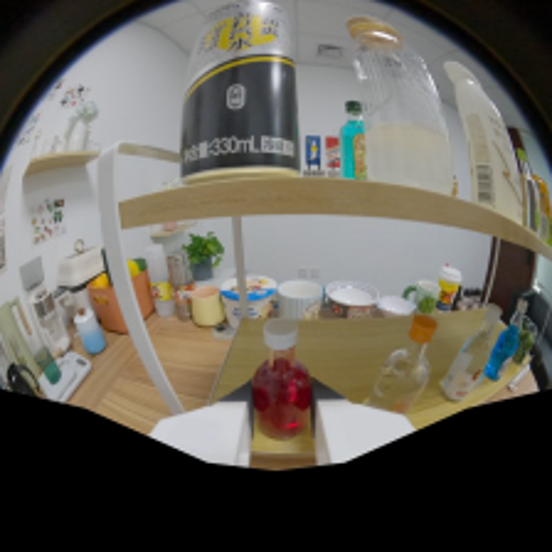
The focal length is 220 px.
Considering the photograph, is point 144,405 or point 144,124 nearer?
point 144,405

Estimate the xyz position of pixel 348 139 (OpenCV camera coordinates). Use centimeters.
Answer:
(6.8, -12.9, 16.2)

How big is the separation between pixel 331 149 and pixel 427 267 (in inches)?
60.58

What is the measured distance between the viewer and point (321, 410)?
0.085 m

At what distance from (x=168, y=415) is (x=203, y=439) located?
325 millimetres

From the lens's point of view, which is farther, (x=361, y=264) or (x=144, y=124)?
(x=361, y=264)

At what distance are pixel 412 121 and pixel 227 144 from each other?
0.258 ft

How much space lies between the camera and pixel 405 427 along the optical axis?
0.057 meters

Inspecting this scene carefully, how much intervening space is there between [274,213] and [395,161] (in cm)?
6.1

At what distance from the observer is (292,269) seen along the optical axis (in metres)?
1.992

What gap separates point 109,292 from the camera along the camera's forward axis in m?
0.432

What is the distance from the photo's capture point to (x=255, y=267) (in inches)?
79.04

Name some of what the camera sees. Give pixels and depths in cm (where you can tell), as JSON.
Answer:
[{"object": "plant", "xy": [200, 252], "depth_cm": 122.4}, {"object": "clear bottle", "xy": [462, 363]}, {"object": "small blue bottle", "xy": [353, 136], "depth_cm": 15.7}, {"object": "curved shelf", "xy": [370, 198], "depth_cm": 5.5}, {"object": "small round glass flask", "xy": [282, 395]}, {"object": "tall white bottle", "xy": [486, 136]}]

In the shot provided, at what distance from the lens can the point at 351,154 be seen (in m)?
0.164

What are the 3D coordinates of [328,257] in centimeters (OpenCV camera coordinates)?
(48.3, -18.3, 192.6)

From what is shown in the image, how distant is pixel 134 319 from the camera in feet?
0.250

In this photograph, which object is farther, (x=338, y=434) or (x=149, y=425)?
(x=149, y=425)

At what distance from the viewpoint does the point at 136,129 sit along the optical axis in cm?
77.6
